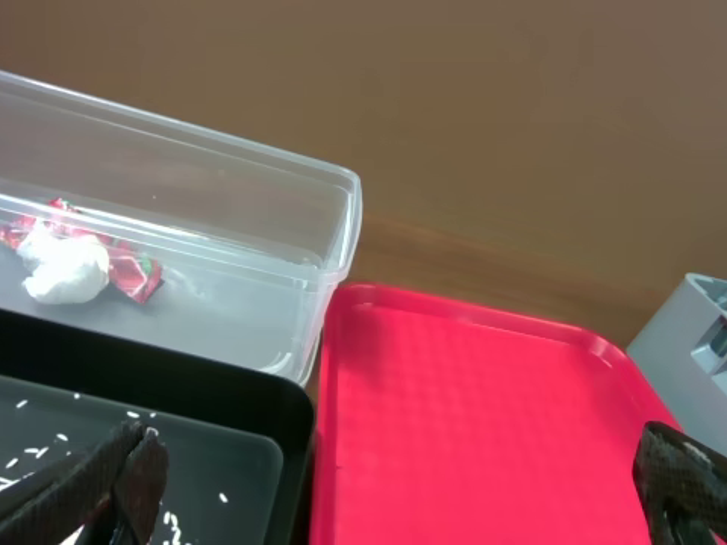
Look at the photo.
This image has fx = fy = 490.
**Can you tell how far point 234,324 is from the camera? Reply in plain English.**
It's roughly 0.331 m from the lens.

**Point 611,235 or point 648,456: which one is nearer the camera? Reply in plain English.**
Point 648,456 is closest.

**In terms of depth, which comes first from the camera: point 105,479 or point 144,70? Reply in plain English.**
Looks like point 105,479.

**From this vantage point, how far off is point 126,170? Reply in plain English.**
The camera is 0.436 m from point 126,170.

